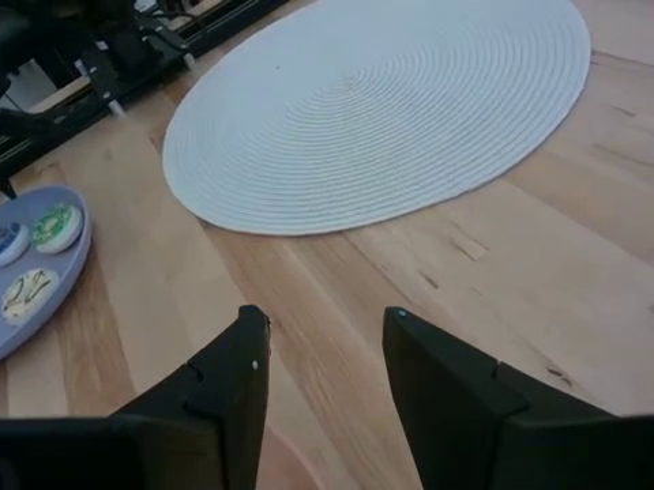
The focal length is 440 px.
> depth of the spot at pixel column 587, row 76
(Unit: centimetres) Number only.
31.8
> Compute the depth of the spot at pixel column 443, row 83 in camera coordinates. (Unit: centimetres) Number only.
35.7
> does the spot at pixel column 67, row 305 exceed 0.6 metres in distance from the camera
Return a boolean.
False
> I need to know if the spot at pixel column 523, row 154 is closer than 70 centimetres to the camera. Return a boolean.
True
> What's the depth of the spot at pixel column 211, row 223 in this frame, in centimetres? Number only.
33.3
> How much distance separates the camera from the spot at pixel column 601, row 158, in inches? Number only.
10.7
